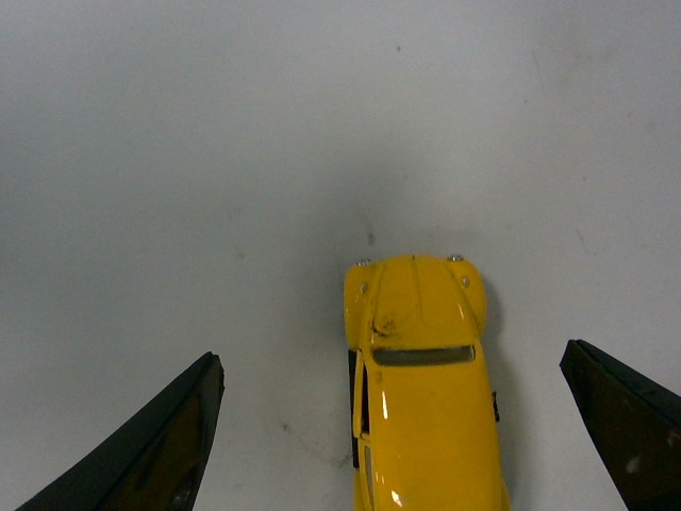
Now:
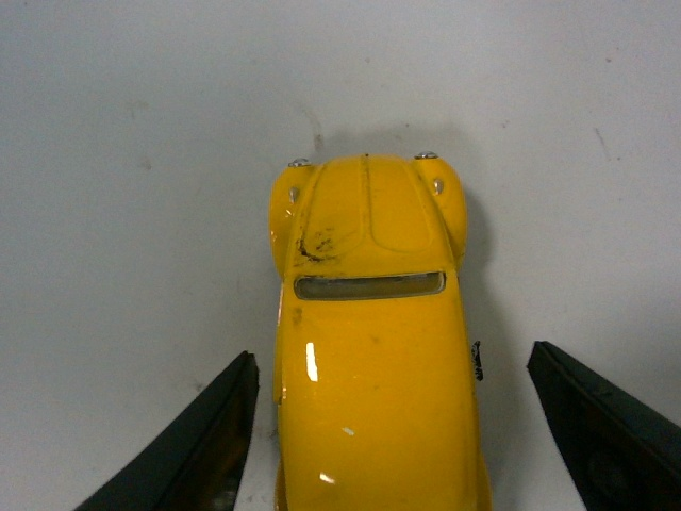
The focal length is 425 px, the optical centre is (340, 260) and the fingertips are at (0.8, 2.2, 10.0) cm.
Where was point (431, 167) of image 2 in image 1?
[460, 267]
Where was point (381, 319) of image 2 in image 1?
[435, 380]
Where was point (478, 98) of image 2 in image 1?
[488, 208]
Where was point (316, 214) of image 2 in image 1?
[382, 302]
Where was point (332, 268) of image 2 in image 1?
[395, 342]
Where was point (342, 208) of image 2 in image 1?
[400, 298]
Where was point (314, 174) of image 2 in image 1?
[377, 272]
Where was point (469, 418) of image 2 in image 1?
[494, 448]
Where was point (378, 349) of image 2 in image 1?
[434, 400]
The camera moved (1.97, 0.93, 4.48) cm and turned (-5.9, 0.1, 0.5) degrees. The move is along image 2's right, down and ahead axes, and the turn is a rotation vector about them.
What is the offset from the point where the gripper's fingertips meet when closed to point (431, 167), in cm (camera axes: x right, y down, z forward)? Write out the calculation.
In image 1: (460, 267)
Lens distortion: small
With the camera's turn undone = (460, 267) rotated by (5.9, -0.1, -0.5) degrees = (460, 222)
Parallax in y = 222 - 167 = 55 px
Pixels from centre = 222 - 260 = -38 px
Depth = (focal length * move down - pixels from centre * move ahead) / parallax = (425 * 0.93 - (-38) * 4.48) / 55 = (395.25 - (-170.24)) / 55 = 565.49 / 55 = 10.3 cm
Right of the camera = (x - centre x) * depth / focal length = (431 - 340) * 10.3 / 425 = 2.2 cm
Down from the camera = (y - centre y) * depth / focal length = (167 - 260) * 10.3 / 425 = -2.3 cm
From the fingertips = (right, down, depth) - fingertips = (2.2, -2.3, 10.3) - (0.8, 2.2, 10.0) = (1.4, -4.5, 0.3) cm
Between the fingers? no
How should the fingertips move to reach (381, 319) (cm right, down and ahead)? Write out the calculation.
In image 1: (435, 380)
Lens distortion: small
With the camera's turn undone = (435, 380) rotated by (5.9, -0.1, -0.5) degrees = (433, 333)
Parallax in x = 433 - 381 = 52 px
Pixels from centre = 433 - 340 = 93 px
Depth = (focal length * move right - pixels from centre * move ahead) / parallax = (425 * 1.97 - 93 * 4.48) / 52 = (837.25 - 416.64) / 52 = 420.61 / 52 = 8.1 cm
Right of the camera = (x - centre x) * depth / focal length = (381 - 340) * 8.1 / 425 = 0.8 cm
Down from the camera = (y - centre y) * depth / focal length = (319 - 260) * 8.1 / 425 = 1.1 cm
From the fingertips = (right, down, depth) - fingertips = (0.8, 1.1, 8.1) - (0.8, 2.2, 10.0) = (0.0, -1.1, -1.9) cm
Between the fingers? no
